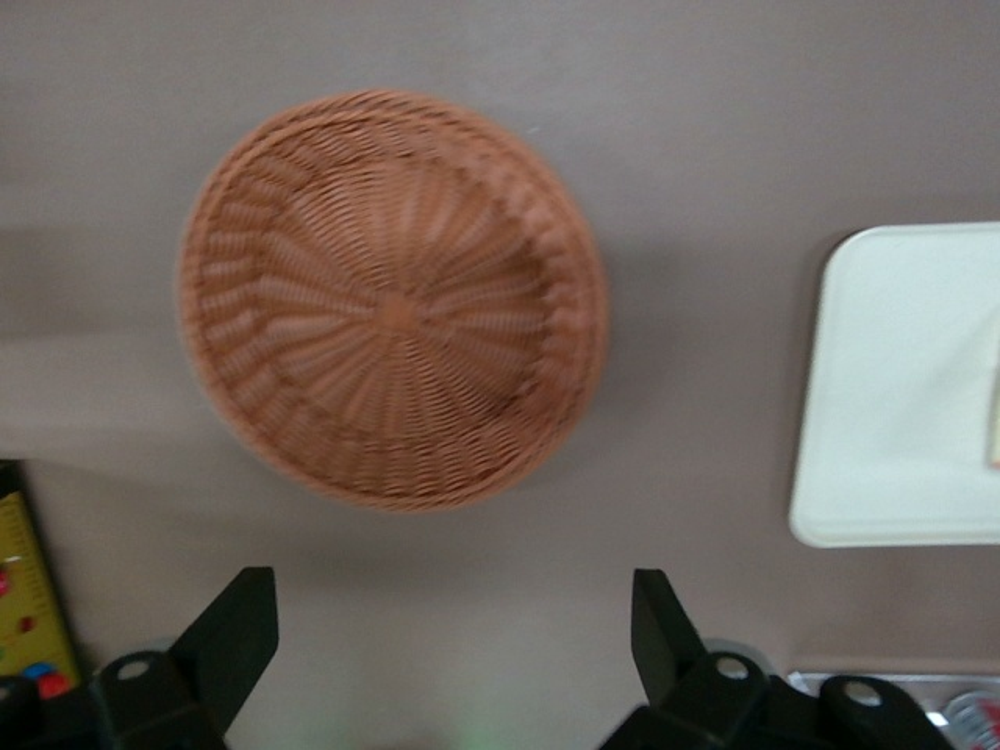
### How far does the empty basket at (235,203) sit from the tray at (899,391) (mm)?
around 510 mm

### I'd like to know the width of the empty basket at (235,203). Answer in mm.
around 287 mm

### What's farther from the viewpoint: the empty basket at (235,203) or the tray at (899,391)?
the tray

